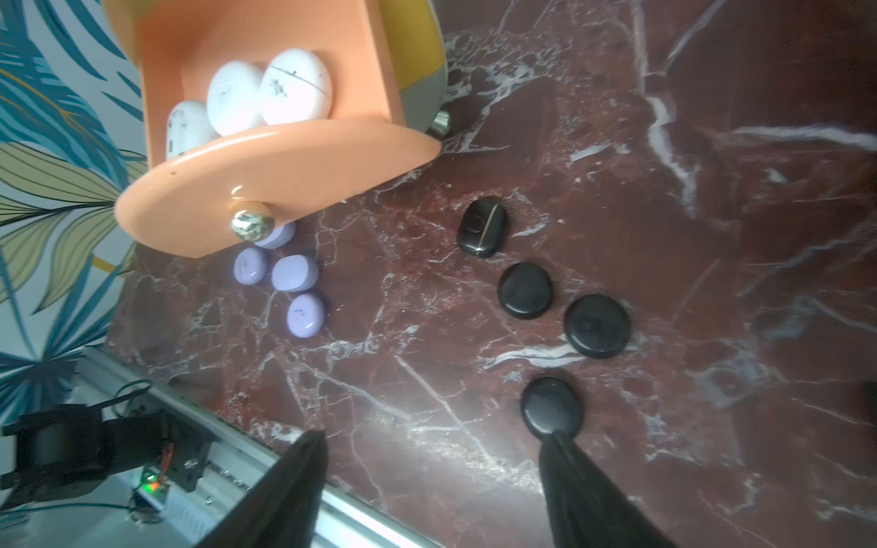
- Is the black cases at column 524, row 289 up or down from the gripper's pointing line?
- Down.
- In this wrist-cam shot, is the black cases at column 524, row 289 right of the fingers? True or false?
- True.
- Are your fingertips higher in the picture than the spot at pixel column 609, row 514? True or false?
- True.
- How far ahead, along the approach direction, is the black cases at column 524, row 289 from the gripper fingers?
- About 6.9in.
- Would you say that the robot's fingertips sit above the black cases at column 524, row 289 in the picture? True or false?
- False.
